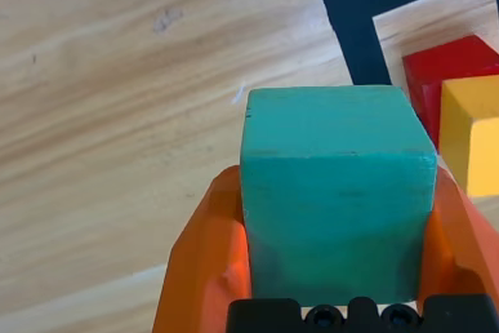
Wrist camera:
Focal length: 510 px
If the camera had to face away from the red cube located at <468, 57>, which way would it rotate, right or left?
left
To put the teal-green cube located at <337, 160> on the opposite side of the red cube located at <468, 57> in the camera's view, should it be moved left or right?
right
